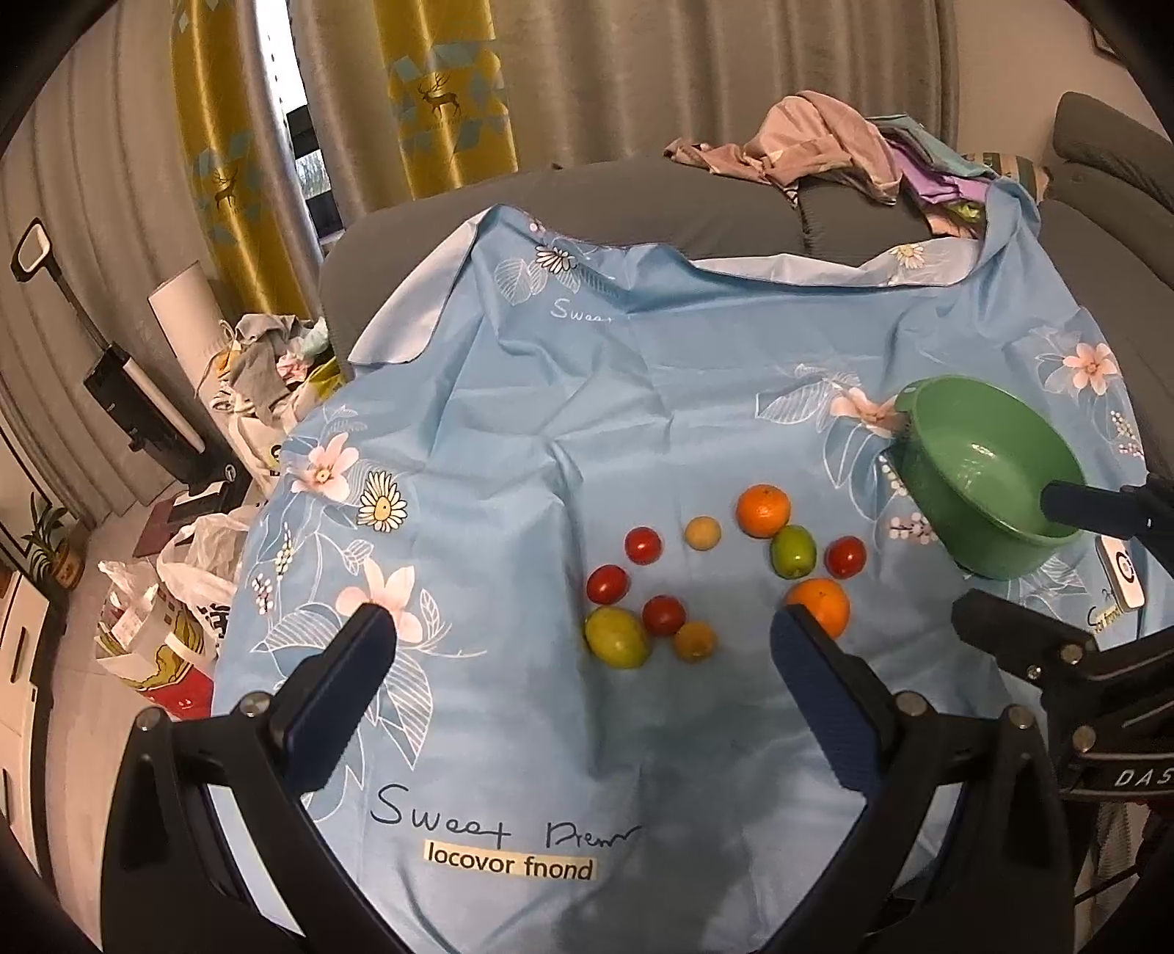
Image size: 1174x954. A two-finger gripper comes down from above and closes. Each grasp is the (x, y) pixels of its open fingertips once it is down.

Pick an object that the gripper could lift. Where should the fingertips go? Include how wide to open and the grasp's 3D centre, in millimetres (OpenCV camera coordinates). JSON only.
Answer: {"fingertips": [[823, 586], [867, 534]], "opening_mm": 66, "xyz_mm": [190, 58, 288]}

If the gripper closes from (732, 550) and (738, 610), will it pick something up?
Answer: No

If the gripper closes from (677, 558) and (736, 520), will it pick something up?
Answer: No

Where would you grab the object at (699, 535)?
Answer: [[701, 509], [715, 571]]

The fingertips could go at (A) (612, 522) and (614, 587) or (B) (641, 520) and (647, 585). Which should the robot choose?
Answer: B

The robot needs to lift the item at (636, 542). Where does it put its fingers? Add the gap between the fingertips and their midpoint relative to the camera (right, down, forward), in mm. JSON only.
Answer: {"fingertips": [[616, 551], [671, 551]], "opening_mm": 41, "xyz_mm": [41, 53, 330]}

